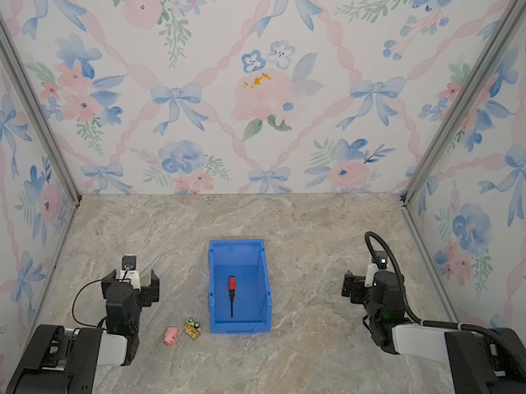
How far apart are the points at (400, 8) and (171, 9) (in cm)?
53.3
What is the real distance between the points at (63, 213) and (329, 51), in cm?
96.4
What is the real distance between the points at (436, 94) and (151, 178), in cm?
89.8
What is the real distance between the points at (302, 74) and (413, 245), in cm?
63.2
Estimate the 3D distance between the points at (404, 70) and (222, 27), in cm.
49.0
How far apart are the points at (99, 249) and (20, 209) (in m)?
0.246
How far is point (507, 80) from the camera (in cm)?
83.8
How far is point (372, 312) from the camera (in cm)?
76.6
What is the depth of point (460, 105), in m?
0.955
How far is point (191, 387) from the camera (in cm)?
83.3
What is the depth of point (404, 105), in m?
0.989
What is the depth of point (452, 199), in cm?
103.4
